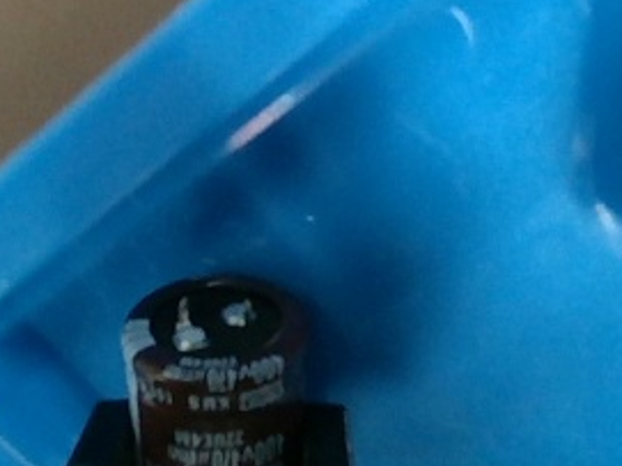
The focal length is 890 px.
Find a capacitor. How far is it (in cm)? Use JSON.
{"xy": [216, 444], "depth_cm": 13.2}
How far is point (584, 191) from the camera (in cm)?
14.3
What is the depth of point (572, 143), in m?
0.140
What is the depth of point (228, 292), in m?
0.148
